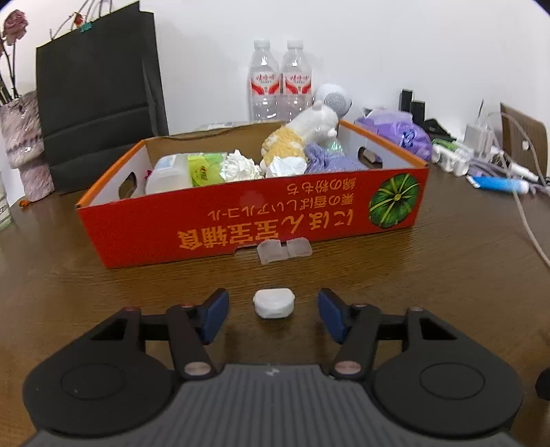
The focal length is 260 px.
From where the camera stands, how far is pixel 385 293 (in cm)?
18.3

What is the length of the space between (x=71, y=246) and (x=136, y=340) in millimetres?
271

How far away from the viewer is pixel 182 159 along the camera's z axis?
273 mm

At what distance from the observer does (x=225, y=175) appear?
0.296 m

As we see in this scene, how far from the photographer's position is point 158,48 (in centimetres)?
39.2

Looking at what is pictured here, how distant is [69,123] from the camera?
333 mm

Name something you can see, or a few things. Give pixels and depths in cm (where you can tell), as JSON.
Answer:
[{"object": "black paper bag", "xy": [100, 92], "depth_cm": 32.2}, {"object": "plush toy", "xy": [303, 134], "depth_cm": 33.3}, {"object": "vase", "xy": [24, 144]}, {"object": "red cardboard box", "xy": [240, 220], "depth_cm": 20.7}]

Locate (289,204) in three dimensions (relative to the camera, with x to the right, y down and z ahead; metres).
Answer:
(0.012, -0.021, 0.207)

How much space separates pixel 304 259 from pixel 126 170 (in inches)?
9.56

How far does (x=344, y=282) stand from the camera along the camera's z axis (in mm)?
196

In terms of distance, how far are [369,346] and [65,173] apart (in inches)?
21.90

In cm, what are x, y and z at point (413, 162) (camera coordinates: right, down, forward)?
(14.6, -7.0, 23.5)

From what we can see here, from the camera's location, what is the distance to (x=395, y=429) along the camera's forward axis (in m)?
0.036

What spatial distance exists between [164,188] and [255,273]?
117 millimetres

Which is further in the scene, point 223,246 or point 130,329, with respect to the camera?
point 223,246

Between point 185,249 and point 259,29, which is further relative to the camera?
point 259,29

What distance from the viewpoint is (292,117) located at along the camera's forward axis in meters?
0.490

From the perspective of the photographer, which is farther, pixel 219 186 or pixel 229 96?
pixel 229 96
